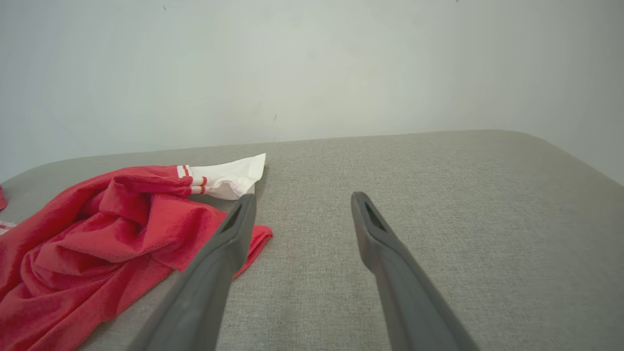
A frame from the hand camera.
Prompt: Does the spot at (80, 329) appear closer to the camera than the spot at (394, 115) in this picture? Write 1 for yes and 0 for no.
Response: 1

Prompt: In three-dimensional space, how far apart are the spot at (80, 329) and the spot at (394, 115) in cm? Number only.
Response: 60.1

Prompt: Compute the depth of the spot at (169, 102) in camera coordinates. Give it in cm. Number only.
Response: 56.5

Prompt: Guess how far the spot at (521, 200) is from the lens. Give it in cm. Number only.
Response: 24.6

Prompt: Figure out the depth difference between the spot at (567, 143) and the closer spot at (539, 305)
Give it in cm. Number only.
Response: 39.2

